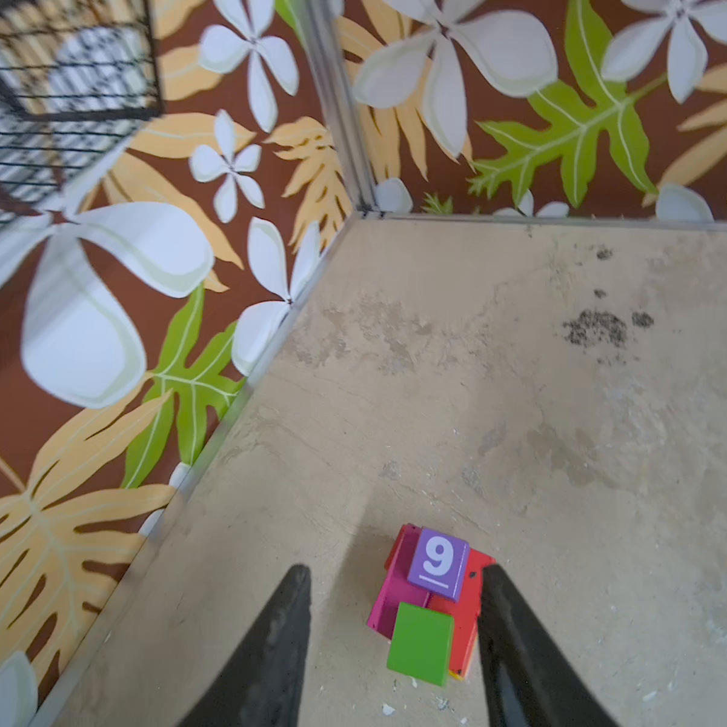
The horizontal and vertical correction to target the green block at x=423, y=632 is 1.7 cm right and 13.2 cm down.
Seen from the wrist camera, the purple cube at x=443, y=554 is offset from the fingertips by 3.0 cm right.
Moving straight along its axis, the tool tip reaches the level of the purple cube at x=443, y=554 after 10.3 cm.
